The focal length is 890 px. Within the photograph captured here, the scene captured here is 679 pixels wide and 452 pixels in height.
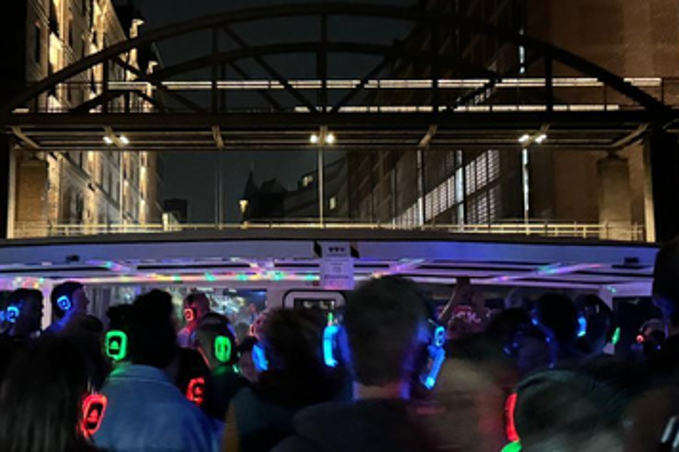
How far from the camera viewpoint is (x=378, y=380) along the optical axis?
3061mm

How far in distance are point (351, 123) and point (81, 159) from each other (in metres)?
21.4

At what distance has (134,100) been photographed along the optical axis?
51582mm

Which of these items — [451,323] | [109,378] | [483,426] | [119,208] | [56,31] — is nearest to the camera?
[483,426]

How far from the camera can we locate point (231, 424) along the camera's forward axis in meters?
4.12

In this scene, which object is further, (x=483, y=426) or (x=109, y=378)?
(x=109, y=378)

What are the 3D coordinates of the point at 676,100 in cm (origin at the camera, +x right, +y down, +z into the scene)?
(1362, -514, 3815)

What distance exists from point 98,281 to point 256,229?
3.60 m

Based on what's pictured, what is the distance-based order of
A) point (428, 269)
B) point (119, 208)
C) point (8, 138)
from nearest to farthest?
1. point (428, 269)
2. point (8, 138)
3. point (119, 208)

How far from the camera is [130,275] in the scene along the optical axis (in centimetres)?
1769

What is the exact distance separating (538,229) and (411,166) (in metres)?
33.6

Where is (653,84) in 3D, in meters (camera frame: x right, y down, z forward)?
(12.43, -5.65, 37.27)

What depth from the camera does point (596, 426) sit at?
1.92 metres

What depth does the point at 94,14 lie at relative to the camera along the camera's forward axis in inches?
1963

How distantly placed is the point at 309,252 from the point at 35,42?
22452 millimetres

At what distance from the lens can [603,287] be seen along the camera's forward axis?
20.2 meters

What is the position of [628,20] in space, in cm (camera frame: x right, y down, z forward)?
(1206, -869, 3918)

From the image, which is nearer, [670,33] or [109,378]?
[109,378]

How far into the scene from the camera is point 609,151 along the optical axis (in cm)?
3024

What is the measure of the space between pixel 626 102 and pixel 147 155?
130 ft

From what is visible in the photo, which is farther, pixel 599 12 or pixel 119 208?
pixel 119 208

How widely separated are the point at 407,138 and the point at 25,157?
1297 centimetres

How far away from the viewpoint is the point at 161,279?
18.3 meters
